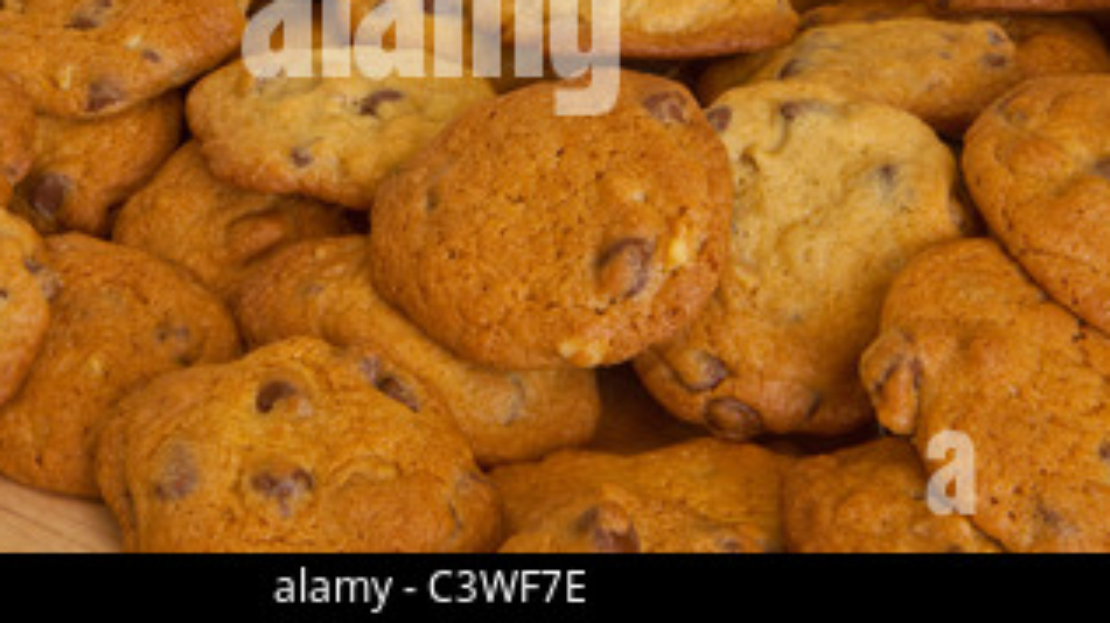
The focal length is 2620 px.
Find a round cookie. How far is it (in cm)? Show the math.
Position in the image: (292, 460)
Edge pixels: (99, 449), (488, 481)
Apparent span = √((488 - 99)² + (481 - 449)²) = 390 px
Real span ≈ 7.2 cm
Depth = focal length × real span / apparent span = 2620 × 7.2 / 390 = 48.4 cm
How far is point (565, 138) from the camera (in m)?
0.52
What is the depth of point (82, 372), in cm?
51.9
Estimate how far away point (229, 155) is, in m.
0.56
